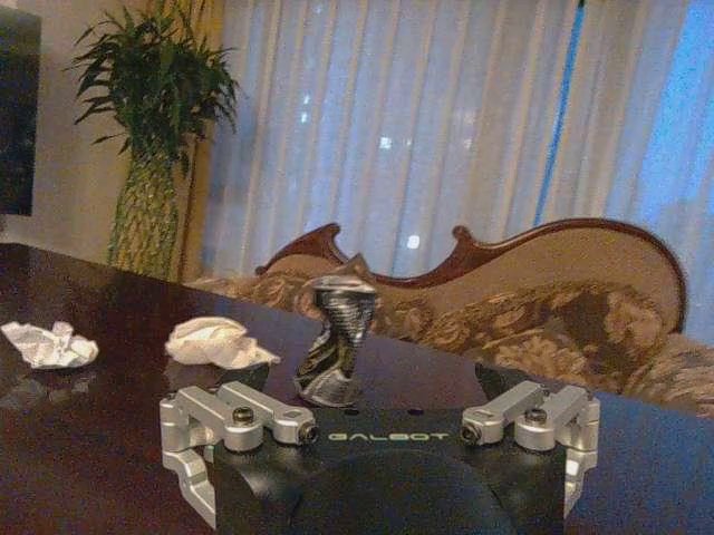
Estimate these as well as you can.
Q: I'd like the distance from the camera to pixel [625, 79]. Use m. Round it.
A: 2.12 meters.
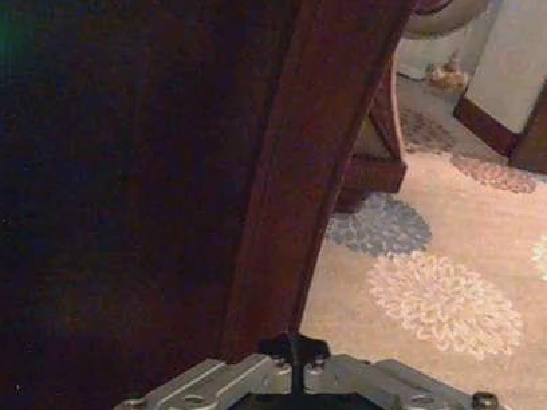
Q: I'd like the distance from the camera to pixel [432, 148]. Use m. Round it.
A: 1.93 meters.
